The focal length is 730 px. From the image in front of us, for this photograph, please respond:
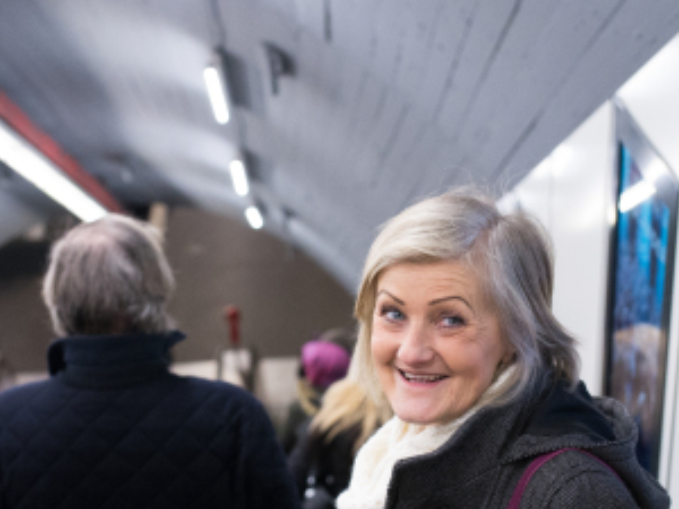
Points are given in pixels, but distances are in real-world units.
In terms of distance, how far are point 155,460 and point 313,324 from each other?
11347 mm

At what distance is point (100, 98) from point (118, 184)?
4044 mm

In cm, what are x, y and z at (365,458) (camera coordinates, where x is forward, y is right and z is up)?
(134, 5, -38)

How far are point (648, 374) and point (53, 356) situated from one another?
1678mm

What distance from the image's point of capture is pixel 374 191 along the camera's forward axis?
6404 millimetres

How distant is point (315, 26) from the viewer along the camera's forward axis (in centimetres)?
430

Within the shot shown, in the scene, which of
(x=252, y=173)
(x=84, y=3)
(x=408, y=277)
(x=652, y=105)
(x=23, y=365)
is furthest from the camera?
(x=23, y=365)

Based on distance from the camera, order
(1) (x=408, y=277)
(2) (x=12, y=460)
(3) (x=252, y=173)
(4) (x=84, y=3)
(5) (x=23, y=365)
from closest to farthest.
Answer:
1. (1) (x=408, y=277)
2. (2) (x=12, y=460)
3. (4) (x=84, y=3)
4. (3) (x=252, y=173)
5. (5) (x=23, y=365)

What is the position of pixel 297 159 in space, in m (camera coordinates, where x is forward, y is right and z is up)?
(7.41, -0.44, 0.93)

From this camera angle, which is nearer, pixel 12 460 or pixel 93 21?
pixel 12 460

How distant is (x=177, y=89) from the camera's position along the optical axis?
681cm

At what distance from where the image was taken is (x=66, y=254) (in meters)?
1.90

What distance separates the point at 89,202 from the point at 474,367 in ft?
29.9

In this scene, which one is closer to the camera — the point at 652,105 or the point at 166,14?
the point at 652,105

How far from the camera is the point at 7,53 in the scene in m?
6.60

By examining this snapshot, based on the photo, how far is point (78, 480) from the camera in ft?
5.66

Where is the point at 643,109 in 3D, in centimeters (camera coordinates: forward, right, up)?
(232, 89, 42)

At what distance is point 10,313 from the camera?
492 inches

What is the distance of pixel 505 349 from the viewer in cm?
119

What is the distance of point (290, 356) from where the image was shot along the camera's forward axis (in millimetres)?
13026

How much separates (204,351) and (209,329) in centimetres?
42

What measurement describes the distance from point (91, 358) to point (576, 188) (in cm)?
198

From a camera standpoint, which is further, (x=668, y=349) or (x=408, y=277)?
(x=668, y=349)
